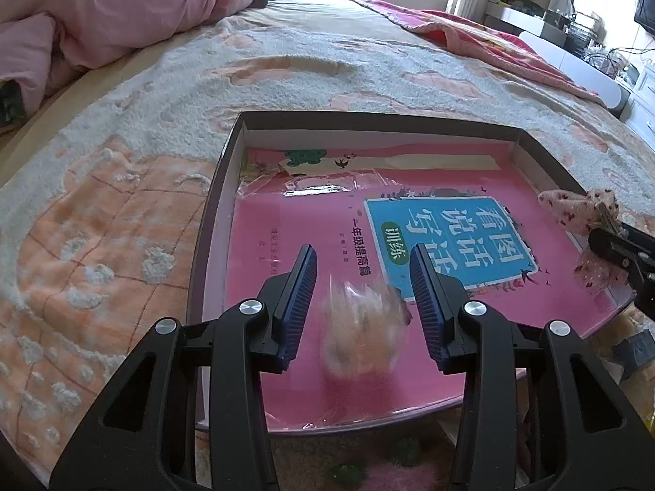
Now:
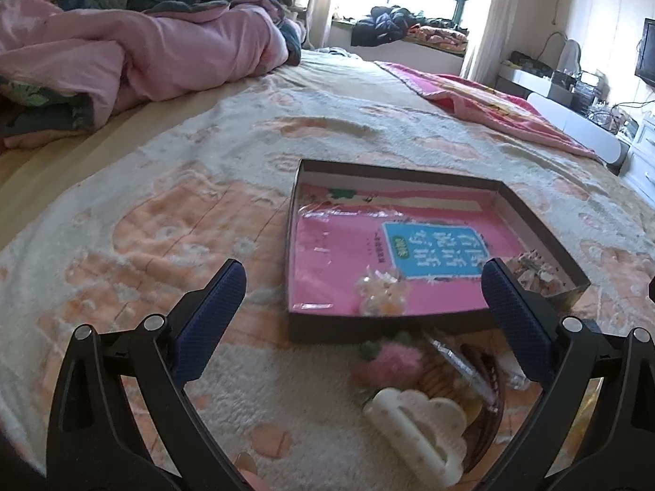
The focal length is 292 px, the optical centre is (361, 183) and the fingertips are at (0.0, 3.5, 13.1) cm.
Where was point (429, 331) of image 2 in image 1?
[449, 420]
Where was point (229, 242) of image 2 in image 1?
[139, 258]
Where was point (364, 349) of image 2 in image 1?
[340, 476]
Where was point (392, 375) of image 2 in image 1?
out of view
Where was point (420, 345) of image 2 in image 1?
[433, 457]
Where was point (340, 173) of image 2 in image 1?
[302, 128]
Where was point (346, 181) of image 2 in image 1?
[310, 138]
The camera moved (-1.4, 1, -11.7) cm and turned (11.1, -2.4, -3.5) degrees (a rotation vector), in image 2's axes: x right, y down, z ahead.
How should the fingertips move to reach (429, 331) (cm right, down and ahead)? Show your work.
Match in image 1: (449, 420)
Lens distortion: too large to triangulate
Estimated depth ~ 18.8 cm
Right of the camera ~ 4.9 cm
Down from the camera ~ 10.7 cm
Offset = (right, down, depth) - fingertips = (4.9, 10.7, 18.8) - (0.0, 3.5, 13.1) = (4.9, 7.2, 5.7) cm
Would the fingertips close on that exact spot? no
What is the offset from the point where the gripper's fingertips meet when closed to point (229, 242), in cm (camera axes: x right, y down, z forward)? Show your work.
Match in image 1: (139, 258)
Lens distortion: too large to triangulate
Estimated depth ~ 25.2 cm
Right of the camera ~ -12.4 cm
Down from the camera ~ 5.6 cm
Offset = (right, down, depth) - fingertips = (-12.4, 5.6, 25.2) - (0.0, 3.5, 13.1) = (-12.4, 2.1, 12.1) cm
Would the fingertips close on that exact spot? no
